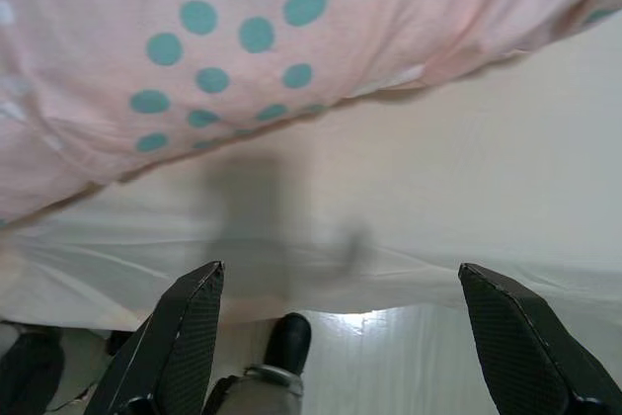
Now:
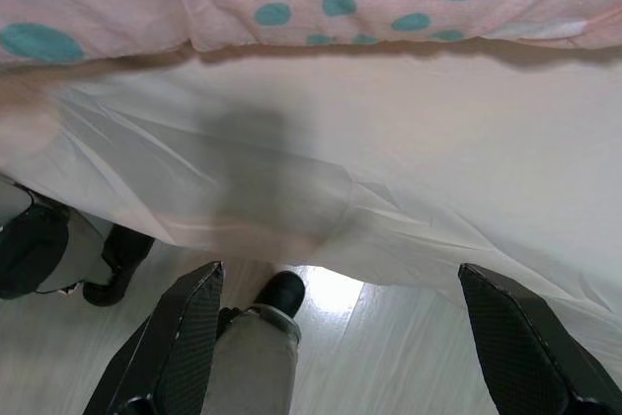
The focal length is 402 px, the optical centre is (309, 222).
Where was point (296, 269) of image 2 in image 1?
[296, 311]
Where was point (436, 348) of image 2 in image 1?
[453, 346]
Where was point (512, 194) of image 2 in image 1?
[429, 214]
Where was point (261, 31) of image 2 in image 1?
[149, 155]
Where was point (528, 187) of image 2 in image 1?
[441, 203]
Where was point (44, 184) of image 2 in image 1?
[26, 313]
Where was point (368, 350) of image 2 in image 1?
[388, 367]
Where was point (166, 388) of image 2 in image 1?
on the gripper
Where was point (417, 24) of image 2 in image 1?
[277, 111]
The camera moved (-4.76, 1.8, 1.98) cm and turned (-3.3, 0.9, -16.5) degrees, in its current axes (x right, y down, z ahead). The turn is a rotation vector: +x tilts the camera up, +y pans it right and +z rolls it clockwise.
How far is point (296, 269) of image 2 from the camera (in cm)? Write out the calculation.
In image 1: (296, 311)
Lens distortion: small
With the camera's turn undone = (296, 311) rotated by (3.3, -0.9, 16.5) degrees = (269, 279)
Shift in x = 269 - 296 = -27 px
Pixels from centre = 269 - 309 = -40 px
Depth = (focal length * move right - pixels from centre * move ahead) / shift = (402 * (-4.76) - (-40) * 1.98) / (-27) = (-1913.52 - (-79.2)) / (-27) = -1834.32 / (-27) = 67.9 cm
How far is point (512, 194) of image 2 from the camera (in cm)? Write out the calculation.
In image 1: (429, 214)
Lens distortion: small
With the camera's turn undone = (429, 214) rotated by (3.3, -0.9, 16.5) degrees = (423, 225)
Shift in x = 423 - 512 = -89 px
Pixels from centre = 423 - 309 = 114 px
Depth = (focal length * move right - pixels from centre * move ahead) / shift = (402 * (-4.76) - 114 * 1.98) / (-89) = (-1913.52 - 225.72) / (-89) = -2139.24 / (-89) = 24.0 cm
